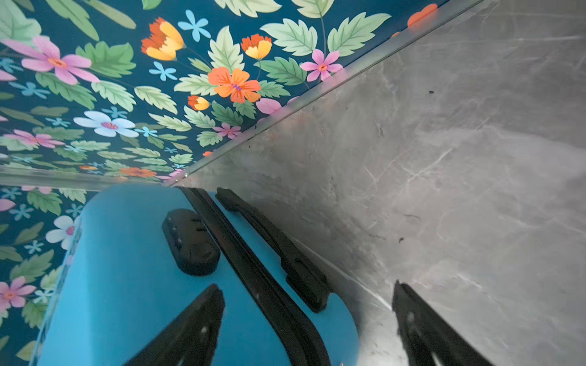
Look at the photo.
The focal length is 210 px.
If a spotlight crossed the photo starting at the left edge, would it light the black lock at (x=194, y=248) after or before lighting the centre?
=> before
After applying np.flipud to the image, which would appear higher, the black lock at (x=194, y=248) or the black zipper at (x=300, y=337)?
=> the black zipper
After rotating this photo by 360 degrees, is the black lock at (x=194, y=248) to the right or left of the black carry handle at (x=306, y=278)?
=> left
